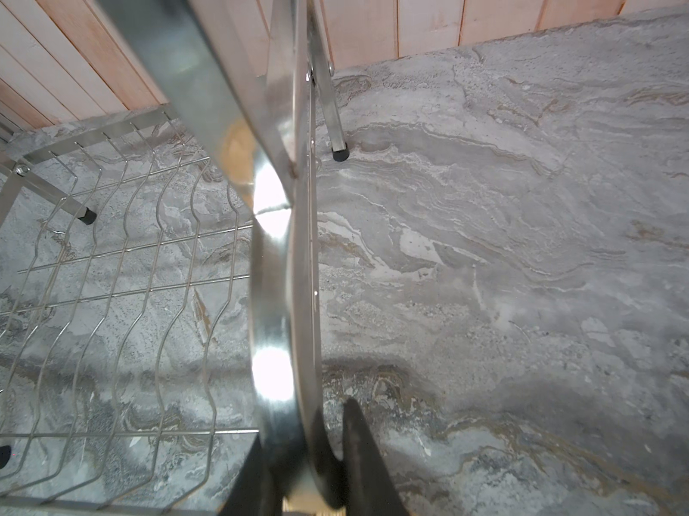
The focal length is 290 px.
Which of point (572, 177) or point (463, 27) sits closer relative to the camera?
point (572, 177)

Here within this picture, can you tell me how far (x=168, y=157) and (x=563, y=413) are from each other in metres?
0.420

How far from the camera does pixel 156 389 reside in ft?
0.696

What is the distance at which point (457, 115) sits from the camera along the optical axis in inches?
10.77

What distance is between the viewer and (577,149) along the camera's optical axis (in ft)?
0.784

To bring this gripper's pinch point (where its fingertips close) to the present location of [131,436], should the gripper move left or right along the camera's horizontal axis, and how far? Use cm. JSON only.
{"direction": "left", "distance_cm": 14.7}

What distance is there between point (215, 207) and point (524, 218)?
268 millimetres

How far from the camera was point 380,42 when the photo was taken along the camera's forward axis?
0.334m

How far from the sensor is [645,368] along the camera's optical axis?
0.178 meters

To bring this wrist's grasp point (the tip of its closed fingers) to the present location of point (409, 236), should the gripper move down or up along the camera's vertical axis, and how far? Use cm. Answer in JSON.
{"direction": "up", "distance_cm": 6.5}

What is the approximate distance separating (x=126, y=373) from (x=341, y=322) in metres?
0.187

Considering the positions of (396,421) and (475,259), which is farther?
(475,259)

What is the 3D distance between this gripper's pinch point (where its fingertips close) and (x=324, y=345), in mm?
115

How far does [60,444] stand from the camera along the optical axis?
21.0cm

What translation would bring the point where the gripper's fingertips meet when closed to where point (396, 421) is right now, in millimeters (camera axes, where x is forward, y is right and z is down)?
(89, 43, 45)

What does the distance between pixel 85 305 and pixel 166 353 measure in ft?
0.399

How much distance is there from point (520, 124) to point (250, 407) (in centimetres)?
29.9

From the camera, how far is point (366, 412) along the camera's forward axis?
0.188m

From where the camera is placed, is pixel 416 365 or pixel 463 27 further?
pixel 463 27

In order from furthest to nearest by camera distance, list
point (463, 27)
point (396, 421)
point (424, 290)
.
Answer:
point (463, 27) → point (424, 290) → point (396, 421)

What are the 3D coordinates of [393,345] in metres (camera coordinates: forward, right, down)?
(0.202, 0.031, 0.055)

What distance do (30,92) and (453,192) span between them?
2.159ft

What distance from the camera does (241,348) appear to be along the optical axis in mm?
218

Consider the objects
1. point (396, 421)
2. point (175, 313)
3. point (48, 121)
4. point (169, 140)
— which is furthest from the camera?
point (48, 121)

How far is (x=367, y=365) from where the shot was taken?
199 millimetres

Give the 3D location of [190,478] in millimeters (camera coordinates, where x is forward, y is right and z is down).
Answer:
(187, -105, 141)

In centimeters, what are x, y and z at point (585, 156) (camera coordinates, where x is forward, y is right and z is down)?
(23.5, 17.4, -7.0)
